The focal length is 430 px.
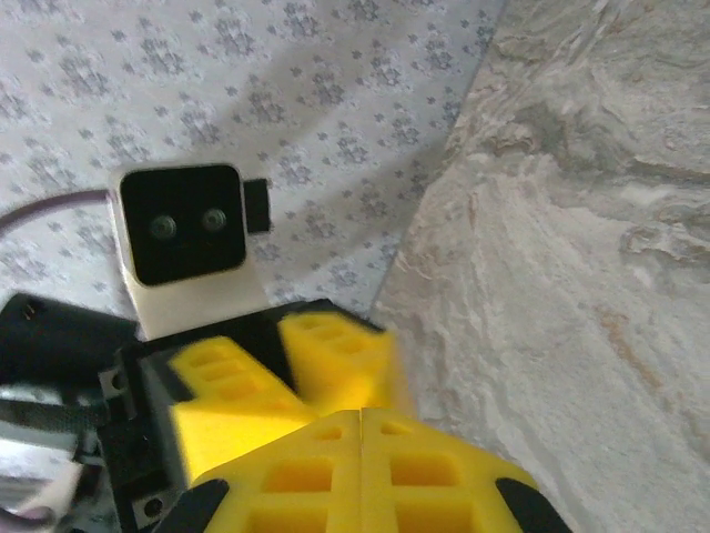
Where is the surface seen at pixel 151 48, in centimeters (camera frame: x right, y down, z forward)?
(-23.7, -25.3, 49.6)

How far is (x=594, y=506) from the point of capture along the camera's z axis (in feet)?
0.934

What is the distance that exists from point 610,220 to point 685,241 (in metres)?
0.059

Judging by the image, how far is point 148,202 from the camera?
149 millimetres

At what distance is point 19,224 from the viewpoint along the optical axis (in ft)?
1.618

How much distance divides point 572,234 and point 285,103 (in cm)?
38.8

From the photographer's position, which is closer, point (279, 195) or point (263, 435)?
point (263, 435)

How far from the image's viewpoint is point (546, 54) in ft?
1.515

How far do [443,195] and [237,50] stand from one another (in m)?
0.311

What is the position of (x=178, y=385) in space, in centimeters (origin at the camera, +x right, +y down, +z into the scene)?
(-4.6, 3.1, 11.1)

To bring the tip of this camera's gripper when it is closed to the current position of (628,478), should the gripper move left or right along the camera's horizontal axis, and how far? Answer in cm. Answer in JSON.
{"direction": "right", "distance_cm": 17.2}

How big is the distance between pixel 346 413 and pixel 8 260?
57.9 cm

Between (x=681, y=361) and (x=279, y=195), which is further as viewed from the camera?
(x=279, y=195)

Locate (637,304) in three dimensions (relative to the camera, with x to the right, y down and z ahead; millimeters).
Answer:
(197, 26, 300)

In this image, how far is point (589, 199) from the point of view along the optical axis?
14.21 inches

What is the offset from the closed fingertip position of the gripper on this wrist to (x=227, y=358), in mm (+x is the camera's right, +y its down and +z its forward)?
(-39, -9, 34)

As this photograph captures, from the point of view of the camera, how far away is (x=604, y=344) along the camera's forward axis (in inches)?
12.29

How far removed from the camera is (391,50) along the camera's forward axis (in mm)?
593

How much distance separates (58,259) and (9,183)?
0.317ft

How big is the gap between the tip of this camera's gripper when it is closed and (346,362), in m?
0.028

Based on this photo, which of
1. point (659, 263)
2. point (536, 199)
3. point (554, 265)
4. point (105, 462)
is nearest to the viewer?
point (105, 462)

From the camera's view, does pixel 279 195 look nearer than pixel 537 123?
No

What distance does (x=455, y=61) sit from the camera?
630mm

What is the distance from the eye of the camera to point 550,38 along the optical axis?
1.525 ft

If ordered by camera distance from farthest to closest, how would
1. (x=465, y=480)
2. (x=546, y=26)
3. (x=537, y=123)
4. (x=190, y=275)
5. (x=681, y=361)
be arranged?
(x=546, y=26)
(x=537, y=123)
(x=681, y=361)
(x=190, y=275)
(x=465, y=480)

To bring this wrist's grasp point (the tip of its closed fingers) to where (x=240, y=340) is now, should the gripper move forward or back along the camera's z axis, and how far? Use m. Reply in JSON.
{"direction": "forward", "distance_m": 0.066}

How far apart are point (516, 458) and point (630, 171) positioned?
0.244 metres
